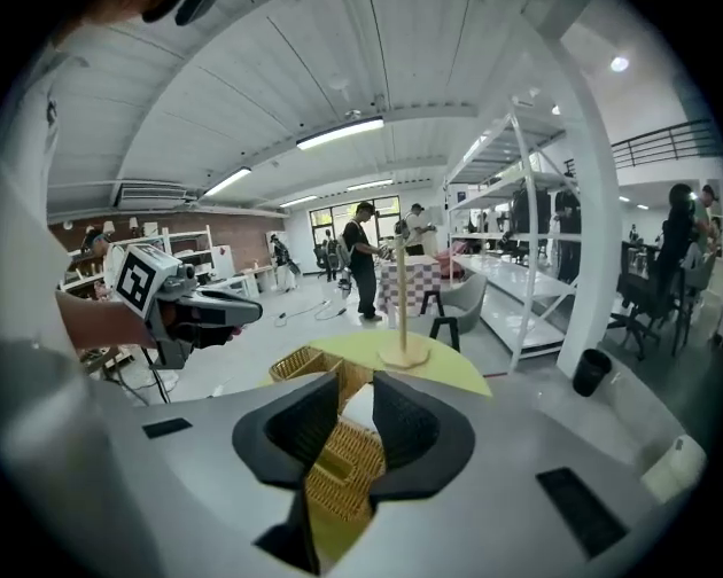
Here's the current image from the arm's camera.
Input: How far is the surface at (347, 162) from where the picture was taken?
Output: That's 319 centimeters.
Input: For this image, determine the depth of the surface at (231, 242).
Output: Close to 385 centimeters.
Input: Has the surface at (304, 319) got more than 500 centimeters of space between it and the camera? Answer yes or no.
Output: No
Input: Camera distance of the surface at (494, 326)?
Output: Approximately 144 centimeters.
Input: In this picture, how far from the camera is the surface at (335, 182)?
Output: It's 377 centimeters away.
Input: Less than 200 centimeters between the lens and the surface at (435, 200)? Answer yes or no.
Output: No
